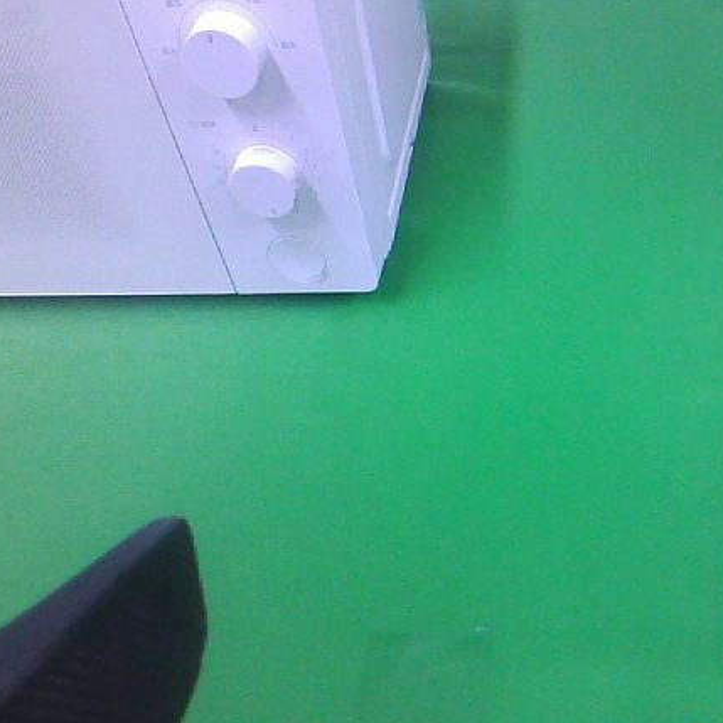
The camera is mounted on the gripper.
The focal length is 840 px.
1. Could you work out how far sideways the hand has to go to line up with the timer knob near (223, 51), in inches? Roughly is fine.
left: 4 in
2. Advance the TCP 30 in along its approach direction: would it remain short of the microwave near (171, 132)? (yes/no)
no
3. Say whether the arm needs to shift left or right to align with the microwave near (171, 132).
left
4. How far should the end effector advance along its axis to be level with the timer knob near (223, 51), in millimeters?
about 318 mm
